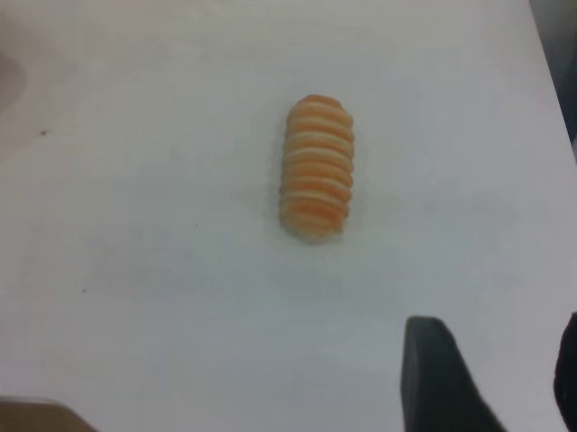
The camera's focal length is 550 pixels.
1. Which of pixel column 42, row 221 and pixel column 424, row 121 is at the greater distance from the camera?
That's pixel column 424, row 121.
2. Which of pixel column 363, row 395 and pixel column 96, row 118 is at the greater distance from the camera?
That's pixel column 96, row 118.
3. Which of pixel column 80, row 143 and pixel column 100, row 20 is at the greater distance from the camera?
That's pixel column 100, row 20.
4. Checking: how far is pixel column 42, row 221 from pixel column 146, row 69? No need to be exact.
190 mm
